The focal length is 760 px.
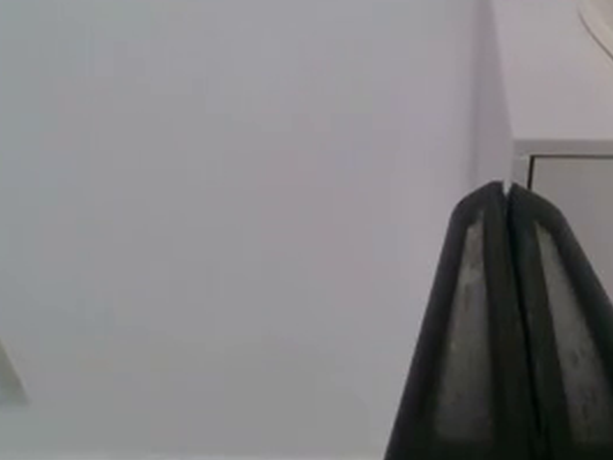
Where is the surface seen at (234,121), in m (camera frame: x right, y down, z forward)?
(-0.058, -0.092, 0.659)

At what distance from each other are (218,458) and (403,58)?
0.586 meters

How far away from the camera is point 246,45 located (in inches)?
24.24

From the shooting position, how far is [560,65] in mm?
383

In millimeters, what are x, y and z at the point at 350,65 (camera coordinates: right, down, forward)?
(37, -134, 615)

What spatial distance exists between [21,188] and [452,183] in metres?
0.388

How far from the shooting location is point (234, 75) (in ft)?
2.078

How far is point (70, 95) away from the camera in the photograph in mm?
662

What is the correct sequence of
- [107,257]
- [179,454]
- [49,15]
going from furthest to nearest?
[179,454]
[107,257]
[49,15]

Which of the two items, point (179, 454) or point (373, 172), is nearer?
point (373, 172)

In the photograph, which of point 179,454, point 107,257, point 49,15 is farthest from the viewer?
point 179,454

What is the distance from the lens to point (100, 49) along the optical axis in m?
0.634

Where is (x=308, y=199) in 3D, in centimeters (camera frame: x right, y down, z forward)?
(0.4, -2.8, 69.9)

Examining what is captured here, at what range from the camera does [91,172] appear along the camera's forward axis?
70.7 centimetres

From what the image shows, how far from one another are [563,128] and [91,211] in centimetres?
51.0

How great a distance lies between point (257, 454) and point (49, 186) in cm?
42.5

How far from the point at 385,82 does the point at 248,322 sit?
1.026 feet

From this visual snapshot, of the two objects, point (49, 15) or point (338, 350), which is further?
point (338, 350)

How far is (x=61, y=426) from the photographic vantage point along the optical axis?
947mm

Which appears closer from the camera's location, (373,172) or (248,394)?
(373,172)

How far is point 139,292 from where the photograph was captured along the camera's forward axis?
0.793 metres

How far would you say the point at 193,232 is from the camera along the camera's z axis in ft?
2.419

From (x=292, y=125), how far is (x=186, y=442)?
1.555ft
